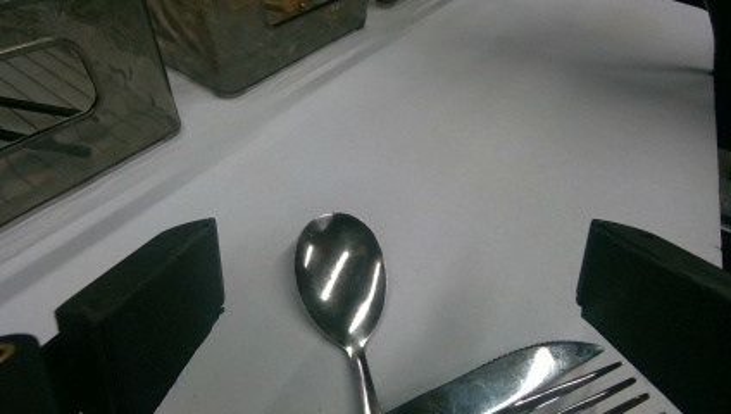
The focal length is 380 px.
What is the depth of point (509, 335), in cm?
14.5
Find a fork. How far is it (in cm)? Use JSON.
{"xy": [571, 383], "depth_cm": 13.3}
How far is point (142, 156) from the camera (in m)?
0.183
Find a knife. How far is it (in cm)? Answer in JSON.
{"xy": [519, 373], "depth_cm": 13.2}
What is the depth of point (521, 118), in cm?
24.6
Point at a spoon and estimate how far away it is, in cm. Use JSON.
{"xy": [338, 256], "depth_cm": 14.7}
